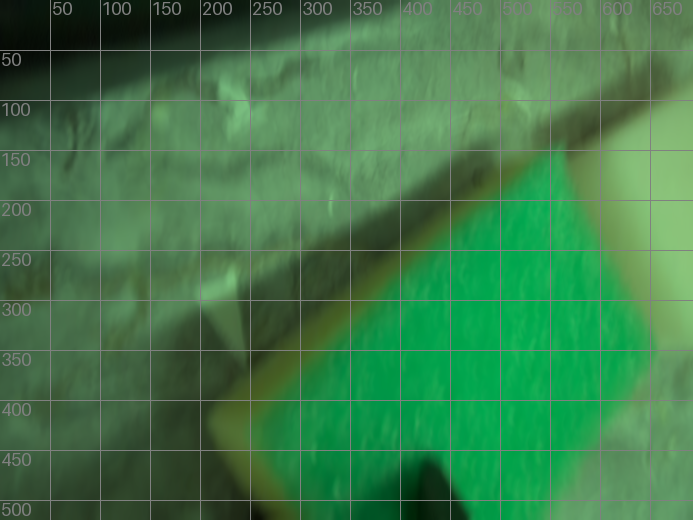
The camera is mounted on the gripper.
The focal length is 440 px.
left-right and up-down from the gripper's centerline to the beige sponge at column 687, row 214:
right 110 mm, up 28 mm
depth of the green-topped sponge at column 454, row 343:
98 mm
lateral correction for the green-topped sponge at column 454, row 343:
right
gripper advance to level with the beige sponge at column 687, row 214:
69 mm
